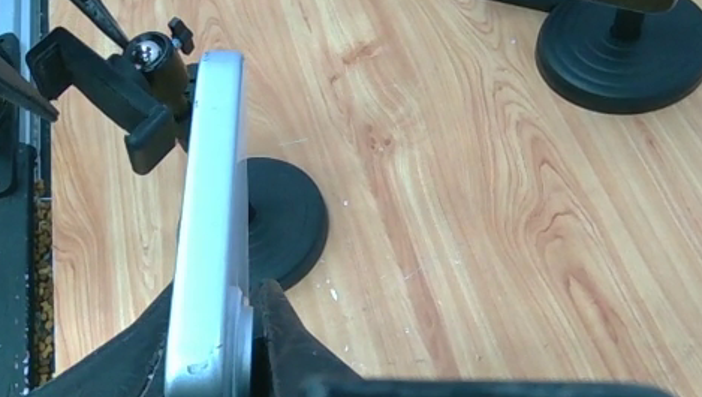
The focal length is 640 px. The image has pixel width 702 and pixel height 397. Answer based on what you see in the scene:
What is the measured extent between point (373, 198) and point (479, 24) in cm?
17.4

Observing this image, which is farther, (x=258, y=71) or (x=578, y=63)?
(x=258, y=71)

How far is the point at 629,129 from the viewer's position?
470 mm

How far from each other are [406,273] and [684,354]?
16.4cm

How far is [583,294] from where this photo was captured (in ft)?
1.38

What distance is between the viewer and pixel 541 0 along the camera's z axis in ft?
1.72

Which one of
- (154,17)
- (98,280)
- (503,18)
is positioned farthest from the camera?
(154,17)

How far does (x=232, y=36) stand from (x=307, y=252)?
0.24m

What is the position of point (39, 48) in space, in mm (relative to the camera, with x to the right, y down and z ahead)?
(-140, -68, 273)

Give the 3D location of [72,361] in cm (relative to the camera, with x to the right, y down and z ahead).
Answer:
(-20.3, 11.9, 44.2)

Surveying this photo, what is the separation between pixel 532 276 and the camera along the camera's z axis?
1.407 ft

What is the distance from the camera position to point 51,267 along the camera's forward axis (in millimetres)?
493

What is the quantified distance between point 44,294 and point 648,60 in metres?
0.48

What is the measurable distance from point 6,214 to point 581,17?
0.48 meters

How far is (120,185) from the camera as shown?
513mm

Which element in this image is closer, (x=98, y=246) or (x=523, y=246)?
(x=523, y=246)

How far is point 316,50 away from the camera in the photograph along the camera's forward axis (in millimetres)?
551

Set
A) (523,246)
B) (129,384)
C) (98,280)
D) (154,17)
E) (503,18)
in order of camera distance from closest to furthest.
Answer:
1. (129,384)
2. (523,246)
3. (98,280)
4. (503,18)
5. (154,17)

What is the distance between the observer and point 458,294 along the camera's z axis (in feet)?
1.41

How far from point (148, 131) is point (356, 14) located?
1.081ft

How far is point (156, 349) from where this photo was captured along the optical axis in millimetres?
93

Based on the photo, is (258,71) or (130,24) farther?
(130,24)

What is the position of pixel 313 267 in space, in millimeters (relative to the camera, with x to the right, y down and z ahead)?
(-27, 48, 453)
